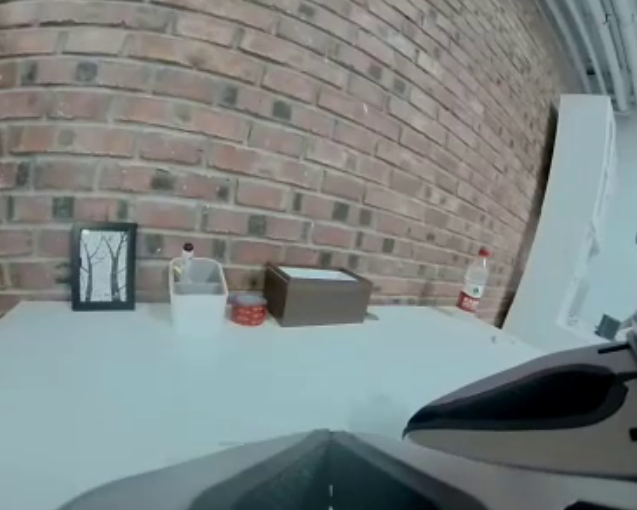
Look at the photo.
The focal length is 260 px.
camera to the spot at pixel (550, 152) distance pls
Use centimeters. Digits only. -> 114.4
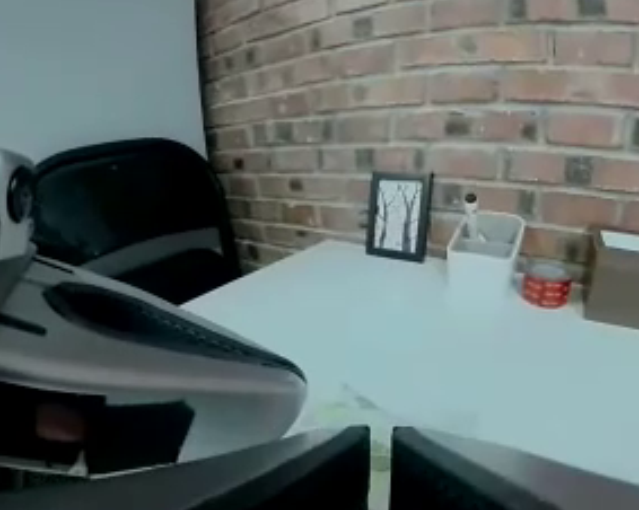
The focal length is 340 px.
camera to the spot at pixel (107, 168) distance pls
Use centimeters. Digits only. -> 56.6
